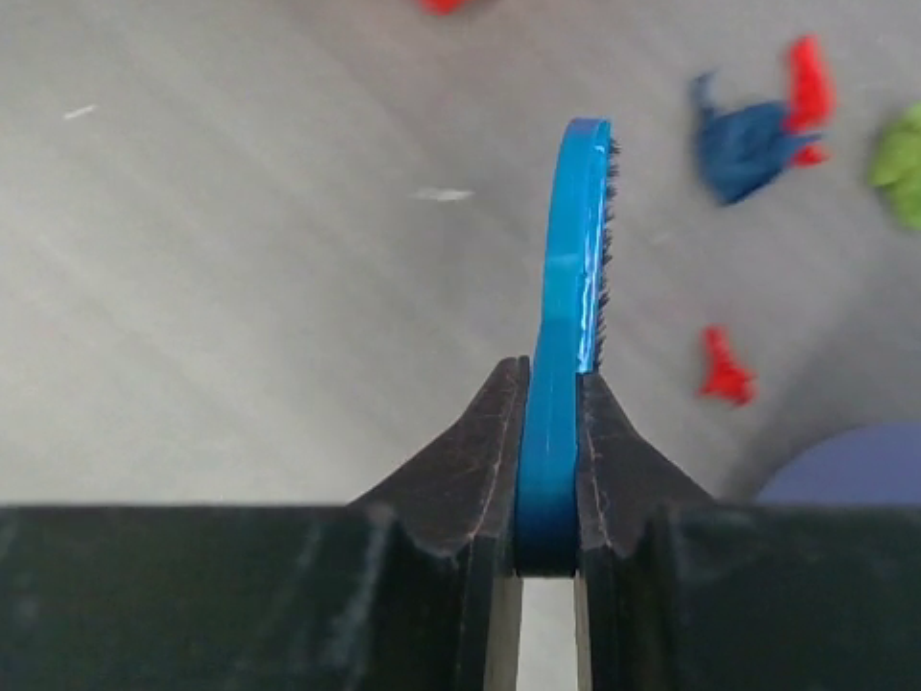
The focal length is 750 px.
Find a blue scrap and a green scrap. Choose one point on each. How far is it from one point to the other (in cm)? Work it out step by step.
Blue scrap: at (745, 148), depth ≈ 38.2 cm
Green scrap: at (912, 175), depth ≈ 41.2 cm
Gap in the image plane ≈ 10.0 cm
Depth gap = 41.2 - 38.2 = 3.0 cm
Straight-line distance = √(gap in the image plane² + depth gap²) = √(10.0² + 3.0²) = 10.4 cm
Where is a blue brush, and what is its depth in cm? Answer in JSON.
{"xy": [566, 348], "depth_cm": 14.0}
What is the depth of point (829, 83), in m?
0.422
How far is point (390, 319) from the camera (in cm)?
35.1
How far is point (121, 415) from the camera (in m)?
0.319
